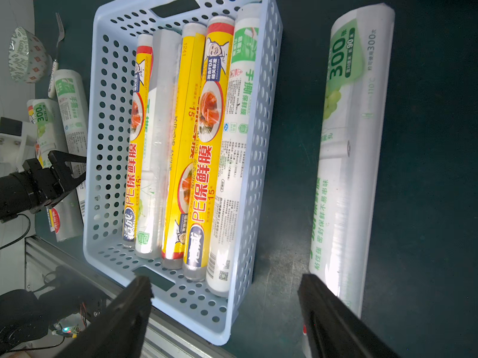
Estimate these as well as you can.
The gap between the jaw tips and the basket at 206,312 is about 15.6cm.
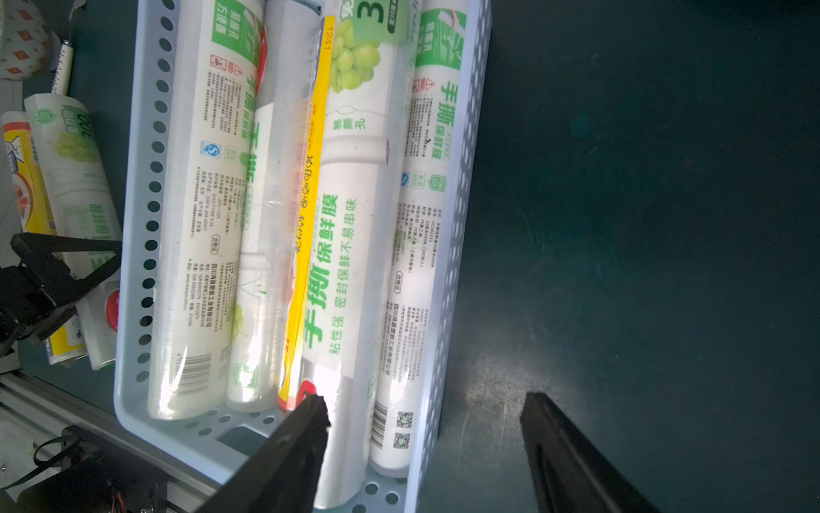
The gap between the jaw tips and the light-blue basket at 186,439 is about 21.8cm.
